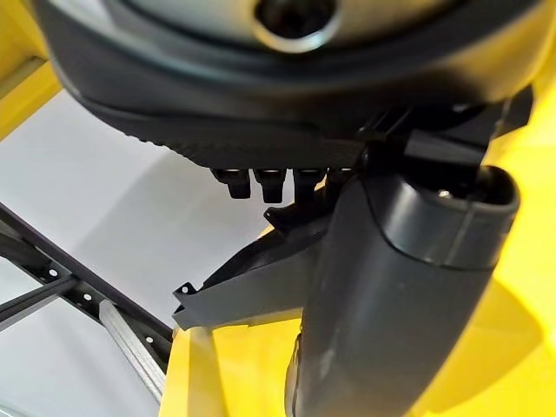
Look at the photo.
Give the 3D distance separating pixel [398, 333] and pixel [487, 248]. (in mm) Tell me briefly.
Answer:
About 28mm apart.
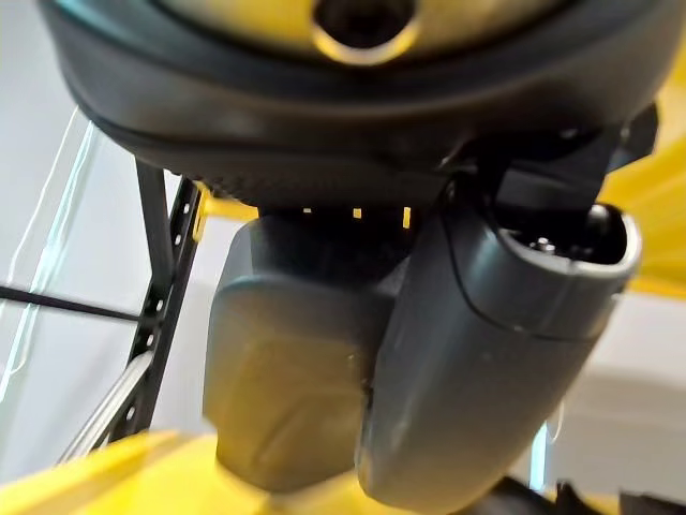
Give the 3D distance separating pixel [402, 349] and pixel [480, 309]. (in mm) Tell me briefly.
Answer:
About 23mm apart.
